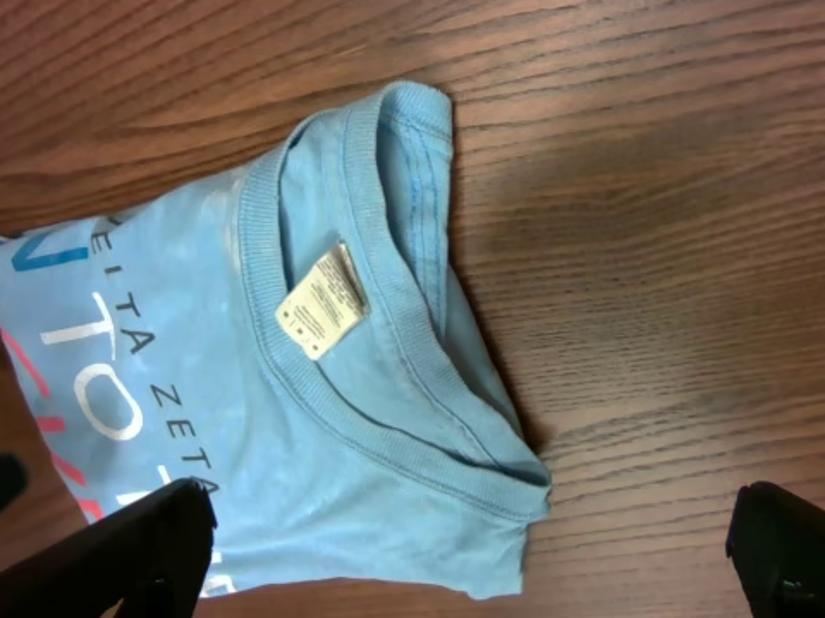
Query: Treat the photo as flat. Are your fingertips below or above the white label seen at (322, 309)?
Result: Below
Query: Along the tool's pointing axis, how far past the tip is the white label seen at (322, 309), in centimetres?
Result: Approximately 12.6 centimetres
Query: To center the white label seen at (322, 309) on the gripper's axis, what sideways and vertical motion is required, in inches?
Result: 2.3 inches to the left and 0.8 inches down
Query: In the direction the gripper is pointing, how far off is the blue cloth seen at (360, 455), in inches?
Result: Approximately 4.8 inches
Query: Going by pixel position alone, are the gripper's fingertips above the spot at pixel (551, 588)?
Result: Yes
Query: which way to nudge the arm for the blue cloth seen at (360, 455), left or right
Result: Left
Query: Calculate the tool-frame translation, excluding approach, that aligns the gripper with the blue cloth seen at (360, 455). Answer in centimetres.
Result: 4.9 centimetres to the left and 9.0 centimetres down
